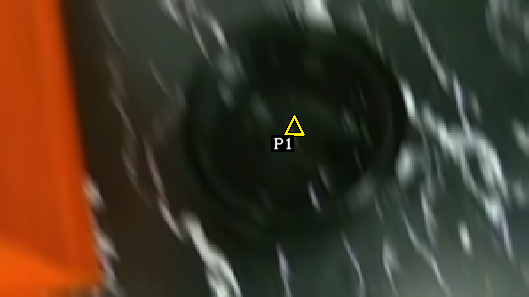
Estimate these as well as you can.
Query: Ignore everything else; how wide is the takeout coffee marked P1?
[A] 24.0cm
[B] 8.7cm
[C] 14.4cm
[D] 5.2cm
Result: [B] 8.7cm
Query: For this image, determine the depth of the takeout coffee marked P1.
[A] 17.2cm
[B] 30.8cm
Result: [B] 30.8cm
